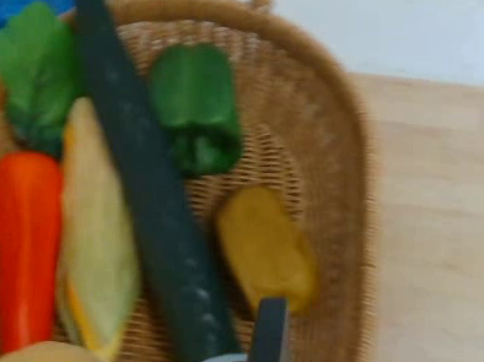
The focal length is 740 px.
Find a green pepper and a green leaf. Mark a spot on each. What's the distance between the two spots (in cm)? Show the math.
Green pepper: at (191, 79), depth ~ 50.6 cm
Green leaf: at (32, 54), depth ~ 49.2 cm
Offset in the image plane ~ 10.1 cm
Depth offset = 50.6 - 49.2 = 1.4 cm
Total distance = sqrt(offset in the image plane**2 + depth offset**2) = sqrt(10.1**2 + 1.4**2) = 10.2 cm
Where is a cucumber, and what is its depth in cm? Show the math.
Position in the image: (179, 269)
Edges: (116, 168), (170, 149)
Size in the image = sqrt((170 - 116)**2 + (168 - 149)**2) = 57 px
Real size ~ 3.5 cm
Distance from the camera = focal length * real size / size in the image = 740 * 3.5 / 57 = 45.4 cm
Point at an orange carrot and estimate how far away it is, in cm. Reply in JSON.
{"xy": [27, 177], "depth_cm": 47.6}
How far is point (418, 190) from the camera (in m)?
0.560
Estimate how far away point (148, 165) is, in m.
0.456
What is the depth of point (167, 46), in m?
0.553
